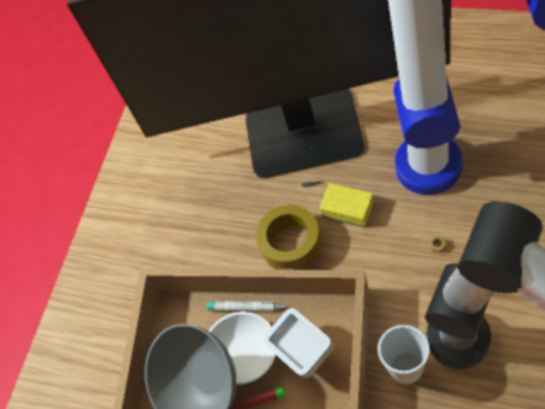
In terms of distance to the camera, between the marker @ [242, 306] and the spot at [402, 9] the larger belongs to the marker @ [242, 306].
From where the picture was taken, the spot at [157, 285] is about 1.4 metres away.
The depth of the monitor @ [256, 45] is 1.3 metres.
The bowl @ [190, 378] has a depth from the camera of 1.3 metres.
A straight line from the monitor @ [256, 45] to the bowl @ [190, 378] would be 0.6 metres long.
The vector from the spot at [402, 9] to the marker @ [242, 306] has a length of 0.6 metres.
